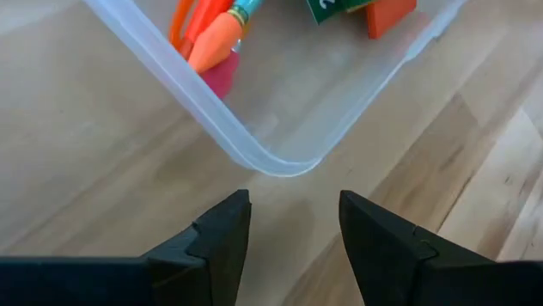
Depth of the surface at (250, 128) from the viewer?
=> The camera is 4.6 inches from the surface at (250, 128).
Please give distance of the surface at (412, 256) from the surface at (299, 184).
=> It comes to 2.5 inches.
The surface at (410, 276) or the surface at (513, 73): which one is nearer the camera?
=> The surface at (410, 276) is closer to the camera.
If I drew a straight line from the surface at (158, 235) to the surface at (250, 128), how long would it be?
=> 2.1 inches or so.
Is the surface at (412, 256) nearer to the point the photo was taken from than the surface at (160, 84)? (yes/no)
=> yes
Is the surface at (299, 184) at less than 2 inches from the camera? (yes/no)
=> no
